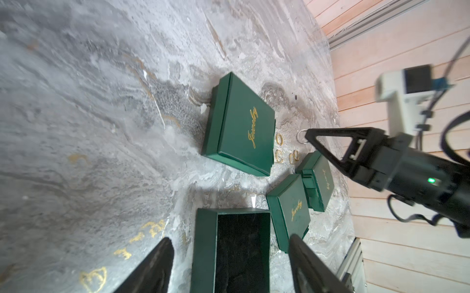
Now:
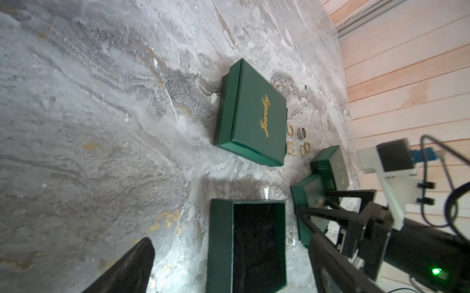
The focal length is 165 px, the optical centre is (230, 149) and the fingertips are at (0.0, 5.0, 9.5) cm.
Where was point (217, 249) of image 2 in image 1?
[200, 258]
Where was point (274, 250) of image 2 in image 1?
[258, 258]
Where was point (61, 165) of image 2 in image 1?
[43, 177]
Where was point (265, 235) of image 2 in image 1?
[250, 244]
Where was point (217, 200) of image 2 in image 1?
[202, 210]
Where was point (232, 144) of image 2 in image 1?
[219, 156]
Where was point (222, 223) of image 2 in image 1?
[206, 233]
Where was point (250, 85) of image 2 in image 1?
[238, 99]
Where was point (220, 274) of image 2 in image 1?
[203, 284]
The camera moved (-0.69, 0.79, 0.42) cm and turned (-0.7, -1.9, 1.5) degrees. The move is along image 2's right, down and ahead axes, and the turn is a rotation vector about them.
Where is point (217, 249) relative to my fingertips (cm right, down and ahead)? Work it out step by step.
Match in image 1: (200, 258)
Lens distortion: small
Without the rotation = (200, 258) rotated by (0.7, 1.9, -1.5) degrees = (209, 255)
Shift in x = 209 − 217 = -8 px, too small to triangulate
Depth by eye ≈ 14.1 cm
Right of the camera ≈ -1.2 cm
Down from the camera ≈ 8.0 cm
From the fingertips = (right, down, depth) − fingertips = (-1.2, 8.0, 14.1) − (0.0, 5.0, 9.5) = (-1.2, 3.0, 4.6) cm
Between the fingers? no
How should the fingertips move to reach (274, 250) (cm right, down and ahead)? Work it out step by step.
Match in image 1: (258, 258)
Lens distortion: small
Without the rotation = (258, 258) rotated by (0.7, 1.9, -1.5) degrees = (266, 255)
Shift in x = 266 − 274 = -8 px, too small to triangulate
Depth by eye ≈ 18.2 cm
Right of the camera ≈ 4.9 cm
Down from the camera ≈ 10.4 cm
From the fingertips = (right, down, depth) − fingertips = (4.9, 10.4, 18.2) − (0.0, 5.0, 9.5) = (4.9, 5.4, 8.7) cm
Between the fingers? no
